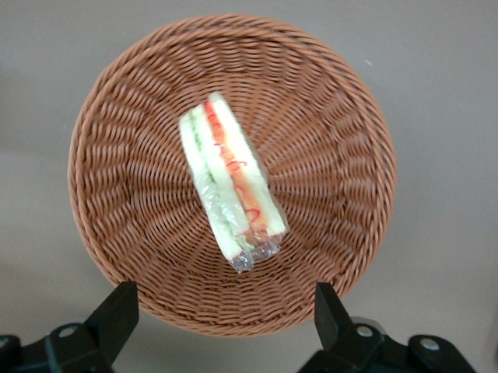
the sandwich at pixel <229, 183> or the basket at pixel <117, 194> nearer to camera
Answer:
the sandwich
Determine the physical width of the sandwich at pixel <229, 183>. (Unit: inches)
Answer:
about 2.0 inches
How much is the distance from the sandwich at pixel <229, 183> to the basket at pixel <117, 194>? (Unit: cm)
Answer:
about 15.0 centimetres
